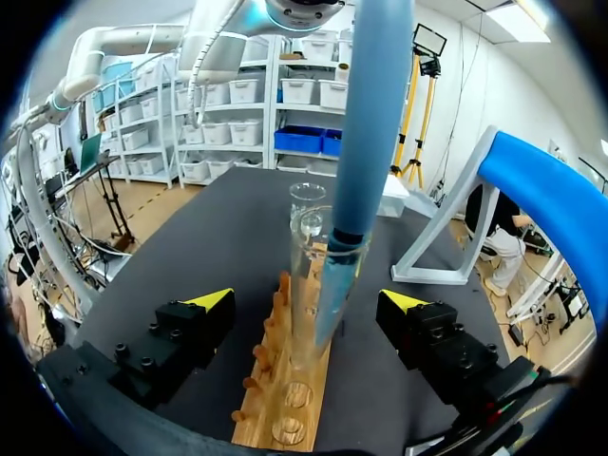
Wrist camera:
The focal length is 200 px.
> From the camera, how far is point 363,371? Measure in cm.
Somewhere near 17.7 cm.
> I'm trying to figure out if point 276,107 or point 165,134 is closer to the camera. Which?
Point 276,107.
> Between point 332,370 and point 211,107, how far is it? Measure in cm.
Roughly 214.0 cm in a straight line.
> i need the depth for point 211,107
Measure in cm.
157.4 cm or so.
> i need the depth for point 244,330
Measure in cm.
21.4 cm or so.
